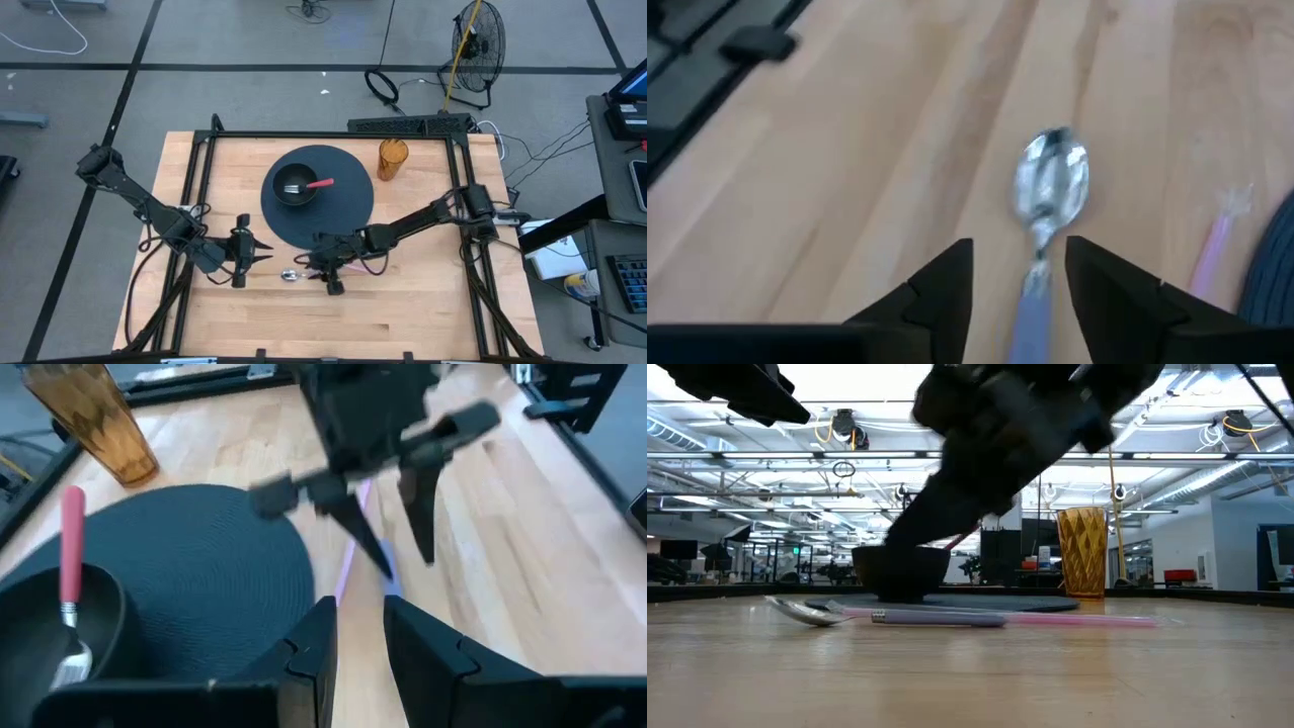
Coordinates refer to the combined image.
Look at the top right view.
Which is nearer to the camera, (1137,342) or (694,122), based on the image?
(1137,342)

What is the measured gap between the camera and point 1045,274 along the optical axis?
0.504ft

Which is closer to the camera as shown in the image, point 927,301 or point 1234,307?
point 927,301

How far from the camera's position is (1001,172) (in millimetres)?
183

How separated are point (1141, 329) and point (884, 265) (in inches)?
4.96

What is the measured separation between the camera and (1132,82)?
0.665ft

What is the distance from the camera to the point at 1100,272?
7.9 cm

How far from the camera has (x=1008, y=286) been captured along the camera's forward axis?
0.503 ft

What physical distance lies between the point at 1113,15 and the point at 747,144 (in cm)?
24.5

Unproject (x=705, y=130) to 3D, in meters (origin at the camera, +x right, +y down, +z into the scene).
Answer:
(-0.165, -0.032, 0.227)

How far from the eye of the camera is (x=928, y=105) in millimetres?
214

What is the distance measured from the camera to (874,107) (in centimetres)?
21.8

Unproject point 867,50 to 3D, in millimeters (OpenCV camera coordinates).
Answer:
(-69, -89, 247)

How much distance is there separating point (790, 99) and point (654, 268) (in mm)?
116

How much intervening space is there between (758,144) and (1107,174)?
200 millimetres

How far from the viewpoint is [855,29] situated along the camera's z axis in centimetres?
26.2

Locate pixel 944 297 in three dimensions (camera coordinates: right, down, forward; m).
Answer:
(-0.005, 0.022, 0.067)

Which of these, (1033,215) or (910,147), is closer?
(1033,215)

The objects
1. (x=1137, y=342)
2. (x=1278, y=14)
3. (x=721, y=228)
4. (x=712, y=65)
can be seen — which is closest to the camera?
(x=1137, y=342)

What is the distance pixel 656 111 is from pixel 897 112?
16.8 cm

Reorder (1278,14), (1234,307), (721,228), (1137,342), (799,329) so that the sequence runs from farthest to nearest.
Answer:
(1278,14) > (721,228) > (1234,307) > (1137,342) > (799,329)

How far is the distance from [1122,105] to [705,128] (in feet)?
0.826

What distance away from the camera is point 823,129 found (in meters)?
0.215
